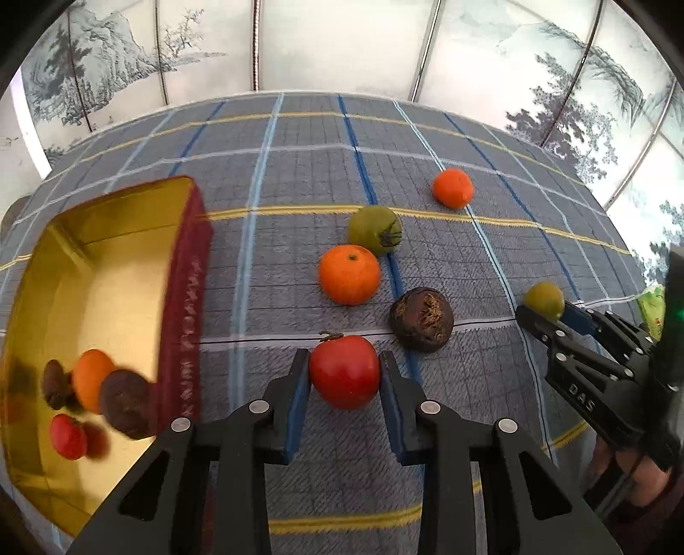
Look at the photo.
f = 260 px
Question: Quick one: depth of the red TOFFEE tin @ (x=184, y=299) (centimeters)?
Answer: It's about 12 cm away.

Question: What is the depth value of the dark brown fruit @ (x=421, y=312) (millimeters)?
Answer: I'd say 143 mm.

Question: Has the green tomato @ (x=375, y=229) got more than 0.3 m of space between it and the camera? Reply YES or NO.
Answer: NO

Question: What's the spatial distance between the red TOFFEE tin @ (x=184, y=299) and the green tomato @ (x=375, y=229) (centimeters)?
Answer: They're about 12 cm apart.

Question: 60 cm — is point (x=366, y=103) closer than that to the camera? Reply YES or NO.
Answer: YES

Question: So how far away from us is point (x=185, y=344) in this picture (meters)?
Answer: It's about 0.12 m away.

